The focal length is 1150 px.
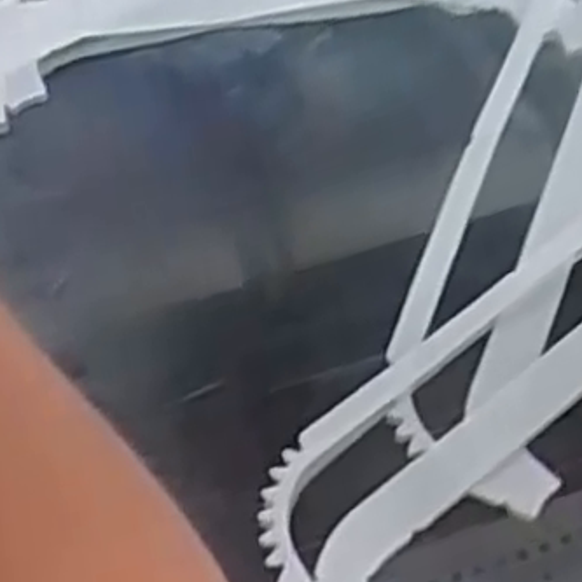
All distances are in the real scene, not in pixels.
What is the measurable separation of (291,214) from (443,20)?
0.084 m

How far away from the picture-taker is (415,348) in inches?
11.11

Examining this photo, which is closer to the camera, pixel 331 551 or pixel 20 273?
pixel 331 551

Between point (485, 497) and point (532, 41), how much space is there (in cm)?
14.1

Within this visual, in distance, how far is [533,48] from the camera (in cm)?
33.1

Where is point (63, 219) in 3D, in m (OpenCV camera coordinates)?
(-0.061, -0.019, 0.315)

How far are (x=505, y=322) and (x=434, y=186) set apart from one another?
0.144ft

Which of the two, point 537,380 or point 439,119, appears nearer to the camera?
point 537,380

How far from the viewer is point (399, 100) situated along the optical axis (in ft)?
1.059

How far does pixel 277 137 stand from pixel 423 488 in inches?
4.39

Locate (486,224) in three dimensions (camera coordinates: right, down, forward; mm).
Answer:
(52, -18, 301)

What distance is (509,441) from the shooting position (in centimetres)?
26.6

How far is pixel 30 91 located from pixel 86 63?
0.060 feet

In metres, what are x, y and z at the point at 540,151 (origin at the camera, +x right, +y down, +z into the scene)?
(0.069, -0.039, 0.313)

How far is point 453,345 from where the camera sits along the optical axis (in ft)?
0.929

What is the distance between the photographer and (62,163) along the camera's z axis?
0.322 meters

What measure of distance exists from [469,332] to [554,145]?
66 mm

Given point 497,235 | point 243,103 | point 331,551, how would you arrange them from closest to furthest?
point 331,551, point 497,235, point 243,103

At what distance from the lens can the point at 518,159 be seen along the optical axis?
12.37 inches

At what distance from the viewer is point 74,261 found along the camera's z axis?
30.4 centimetres

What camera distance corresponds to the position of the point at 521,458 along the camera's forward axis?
265 mm

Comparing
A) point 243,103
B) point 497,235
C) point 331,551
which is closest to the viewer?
point 331,551

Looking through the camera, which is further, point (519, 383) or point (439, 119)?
point (439, 119)
